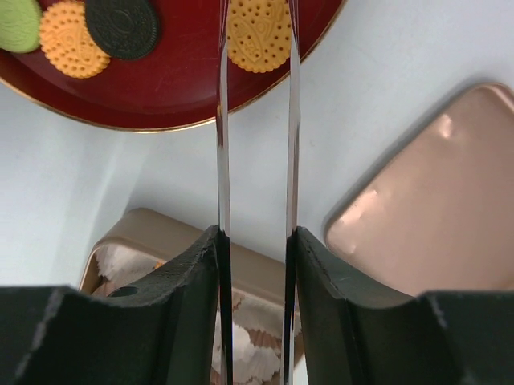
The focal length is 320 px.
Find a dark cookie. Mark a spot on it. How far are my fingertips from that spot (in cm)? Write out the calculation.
Where the fingertips would meet: pixel (258, 230), depth ≈ 14.9 cm
Dark cookie: pixel (122, 26), depth ≈ 20.2 cm
Forward = object depth - fingertip depth = 20.2 - 14.9 = 5.3 cm
Right of the fingertips ≈ -8.9 cm
Down from the fingertips ≈ -12.7 cm
Straight-line distance = sqrt(forward^2 + right^2 + down^2) = sqrt(5.3^2 + (-8.9)^2 + (-12.7)^2) = 16.4 cm
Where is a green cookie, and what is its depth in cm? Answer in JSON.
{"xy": [20, 15], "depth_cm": 21.0}
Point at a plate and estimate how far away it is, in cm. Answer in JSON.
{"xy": [163, 91], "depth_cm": 23.2}
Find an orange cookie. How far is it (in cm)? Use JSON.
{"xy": [68, 46], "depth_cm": 21.3}
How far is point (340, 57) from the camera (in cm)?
22.9
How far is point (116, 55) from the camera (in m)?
0.21
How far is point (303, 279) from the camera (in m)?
0.11
